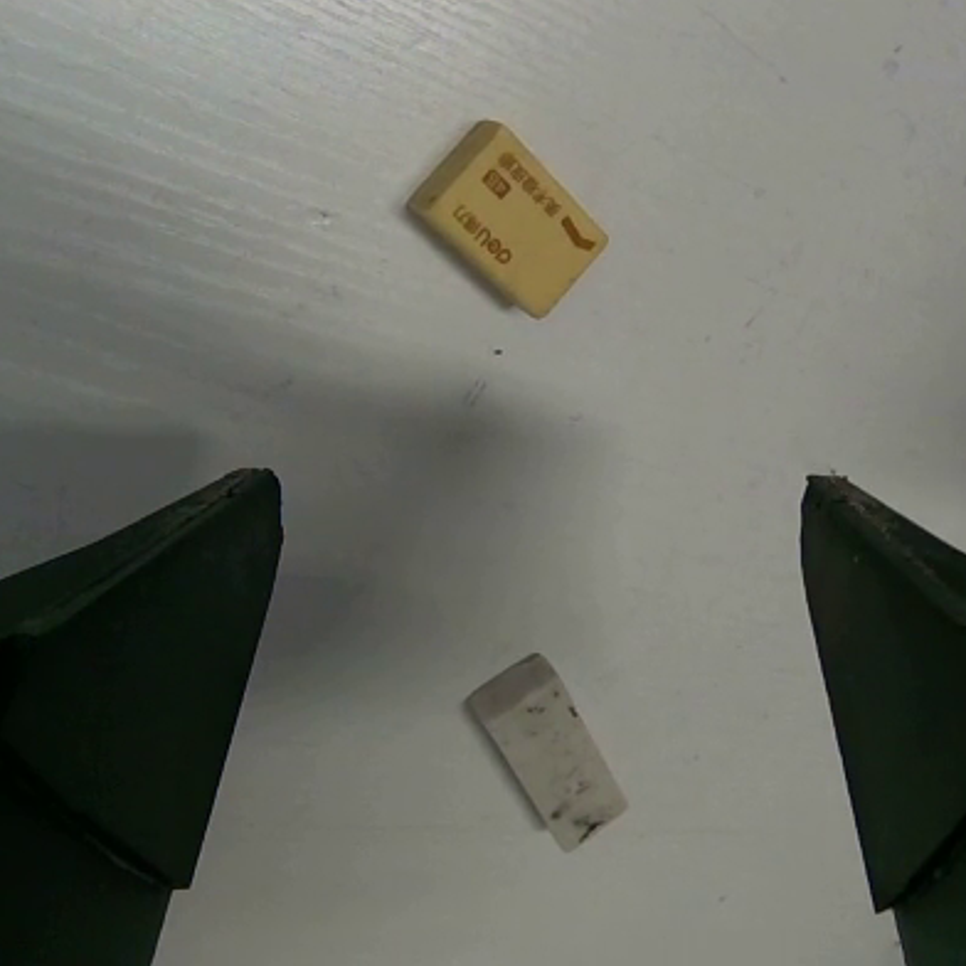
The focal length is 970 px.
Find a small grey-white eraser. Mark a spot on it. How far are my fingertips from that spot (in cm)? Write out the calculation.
Where the fingertips would meet: pixel (535, 495), depth ≈ 14.9 cm
Small grey-white eraser: pixel (526, 710), depth ≈ 22.5 cm
Forward = object depth - fingertip depth = 22.5 - 14.9 = 7.6 cm
Right of the fingertips ≈ -0.5 cm
Down from the fingertips ≈ 5.9 cm
Total distance = sqrt(forward^2 + right^2 + down^2) = sqrt(7.6^2 + (-0.5)^2 + 5.9^2) = 9.6 cm
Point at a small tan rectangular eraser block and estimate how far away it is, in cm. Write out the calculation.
Pixel: (494, 203)
Edges: (447, 159), (576, 278)
Apparent size = sqrt((576 - 447)^2 + (278 - 159)^2) = 176 px
Real size ≈ 3.4 cm
Depth = focal length * real size / apparent size = 970 * 3.4 / 176 = 18.7 cm
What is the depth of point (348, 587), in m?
0.205
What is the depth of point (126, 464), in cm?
17.6
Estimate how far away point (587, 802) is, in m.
0.243
